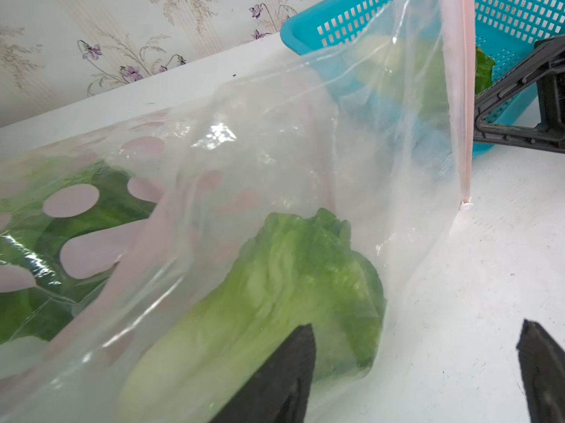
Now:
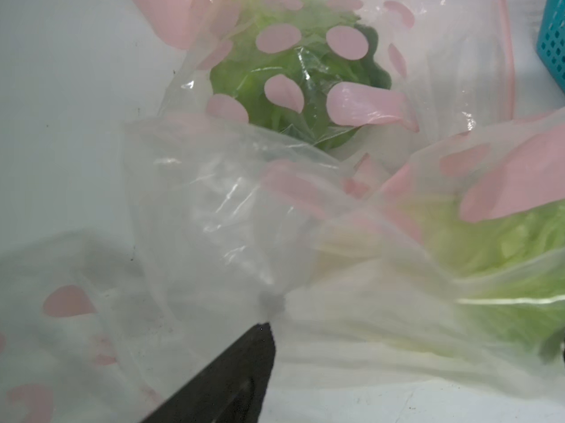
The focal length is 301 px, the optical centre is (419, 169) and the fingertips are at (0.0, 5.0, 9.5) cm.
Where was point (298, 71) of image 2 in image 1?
[15, 253]
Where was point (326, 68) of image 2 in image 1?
[47, 236]
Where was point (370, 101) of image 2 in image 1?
[111, 242]
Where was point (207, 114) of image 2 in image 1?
out of view
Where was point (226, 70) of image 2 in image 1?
out of view
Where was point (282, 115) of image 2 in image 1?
[30, 296]
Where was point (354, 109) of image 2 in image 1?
[93, 259]
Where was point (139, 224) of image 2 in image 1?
out of view
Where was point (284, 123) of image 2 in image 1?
[37, 302]
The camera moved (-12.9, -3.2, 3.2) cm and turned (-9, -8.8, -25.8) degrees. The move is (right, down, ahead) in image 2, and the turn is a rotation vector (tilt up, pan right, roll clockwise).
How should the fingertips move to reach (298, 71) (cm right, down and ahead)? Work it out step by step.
Same point in image 1: (15, 253)
Lens distortion: small
With the camera's turn undone = (15, 253) rotated by (9, 8.8, 25.8) degrees = (131, 51)
Shift in x = 131 − 298 = -167 px
Pixels from centre = 131 − 419 = -288 px
Depth = (focal length × move right − pixels from centre × move ahead) ÷ shift = (301 × (-12.9) − (-288) × 3.2) ÷ (-167) = (-3882.9 − (-921.6)) ÷ (-167) = -2961.3 ÷ (-167) = 17.7 cm
Right of the camera ≈ -7.1 cm
Down from the camera ≈ -5.4 cm
From the fingertips = (right, down, depth) − fingertips = (-7.1, -5.4, 17.7) − (0.0, 5.0, 9.5) = (-7.1, -10.4, 8.2) cm
Between the fingers? no
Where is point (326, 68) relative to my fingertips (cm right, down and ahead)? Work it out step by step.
Same point in image 1: (47, 236)
Lens distortion: small
With the camera's turn undone = (47, 236) rotated by (9, 8.8, 25.8) degrees = (156, 47)
Shift in x = 156 − 326 = -170 px
Pixels from centre = 156 − 419 = -263 px
Depth = (focal length × move right − pixels from centre × move ahead) ÷ shift = (301 × (-12.9) − (-263) × 3.2) ÷ (-170) = (-3882.9 − (-841.6)) ÷ (-170) = -3041.3 ÷ (-170) = 17.9 cm
Right of the camera ≈ -5.6 cm
Down from the camera ≈ -5.6 cm
From the fingertips = (right, down, depth) − fingertips = (-5.6, -5.6, 17.9) − (0.0, 5.0, 9.5) = (-5.6, -10.6, 8.4) cm
Between the fingers? no
